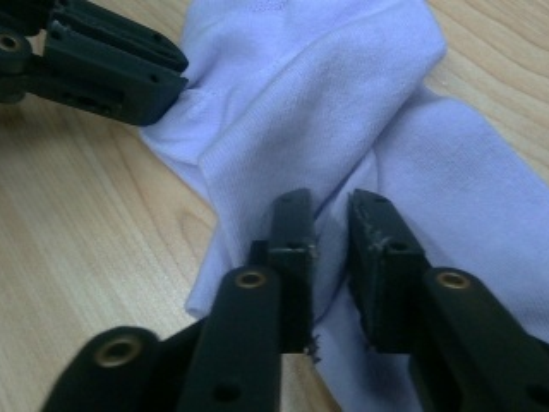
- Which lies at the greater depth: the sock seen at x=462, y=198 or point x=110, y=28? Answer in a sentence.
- Of the sock seen at x=462, y=198 and point x=110, y=28, the one with the larger depth is point x=110, y=28.
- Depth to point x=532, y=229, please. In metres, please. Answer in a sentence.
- In this image, the depth of point x=532, y=229 is roughly 0.085 metres.
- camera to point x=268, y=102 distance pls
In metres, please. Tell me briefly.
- The range from the camera to point x=268, y=102 is 0.088 metres.
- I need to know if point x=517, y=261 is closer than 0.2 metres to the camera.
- yes
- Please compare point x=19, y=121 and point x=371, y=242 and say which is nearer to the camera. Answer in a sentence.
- Of point x=19, y=121 and point x=371, y=242, the shallower in depth is point x=371, y=242.
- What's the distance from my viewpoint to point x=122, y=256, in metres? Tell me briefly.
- The depth of point x=122, y=256 is 0.127 metres.
